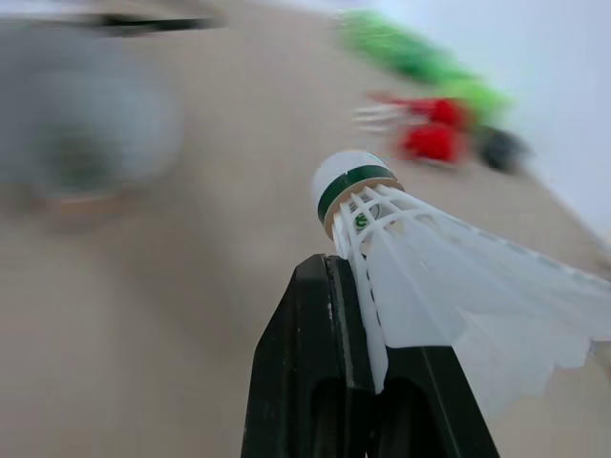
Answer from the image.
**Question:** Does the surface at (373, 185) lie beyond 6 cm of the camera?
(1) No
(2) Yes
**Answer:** 2

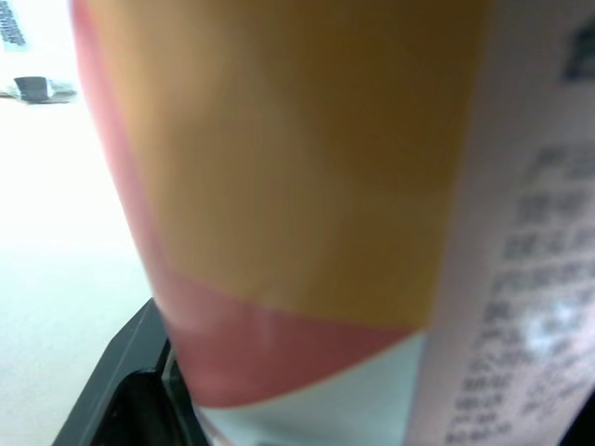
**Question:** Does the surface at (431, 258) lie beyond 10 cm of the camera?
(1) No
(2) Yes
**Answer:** 1

